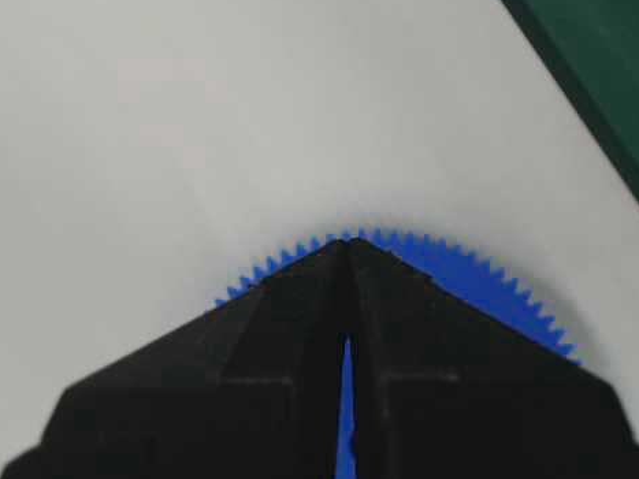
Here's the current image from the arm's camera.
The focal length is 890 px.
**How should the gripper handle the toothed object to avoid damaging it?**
Grip gently, without crushing the teeth.

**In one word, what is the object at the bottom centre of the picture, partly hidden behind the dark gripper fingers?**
Gear

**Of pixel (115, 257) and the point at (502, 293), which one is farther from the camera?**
pixel (115, 257)

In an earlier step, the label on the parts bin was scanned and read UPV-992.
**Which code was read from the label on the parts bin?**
The code read from the parts bin label was UPV-992.

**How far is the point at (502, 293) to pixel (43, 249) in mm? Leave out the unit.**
159

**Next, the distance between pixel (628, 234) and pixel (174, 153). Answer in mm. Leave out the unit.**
150

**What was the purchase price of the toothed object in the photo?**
The photo cannot show that.

